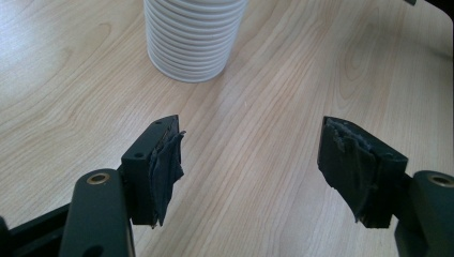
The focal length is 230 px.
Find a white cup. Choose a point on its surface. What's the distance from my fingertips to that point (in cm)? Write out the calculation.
Where the fingertips would meet: pixel (248, 141), depth ≈ 11.2 cm
White cup: pixel (191, 26), depth ≈ 14.8 cm
Ahead = object depth − fingertip depth = 14.8 − 11.2 = 3.6 cm
Right of the fingertips ≈ -3.3 cm
Down from the fingertips ≈ -7.2 cm
Distance = √(ahead² + right² + down²) = √(3.6² + (-3.3)² + (-7.2)²) = 8.7 cm
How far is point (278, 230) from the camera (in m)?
0.158
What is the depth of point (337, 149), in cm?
9.0
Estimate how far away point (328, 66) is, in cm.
24.8
